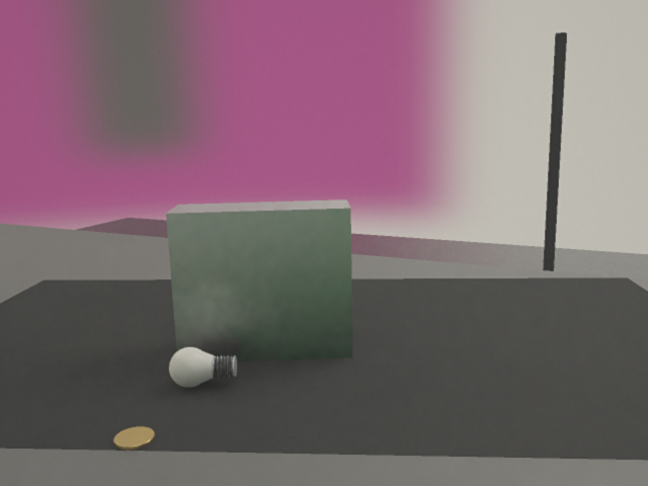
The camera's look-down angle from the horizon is 12°.
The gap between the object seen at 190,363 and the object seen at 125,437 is 4.7 centimeters.
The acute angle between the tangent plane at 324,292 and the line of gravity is 0°.
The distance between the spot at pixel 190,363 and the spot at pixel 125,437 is 6.6 centimeters.
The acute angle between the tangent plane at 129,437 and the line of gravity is 90°.
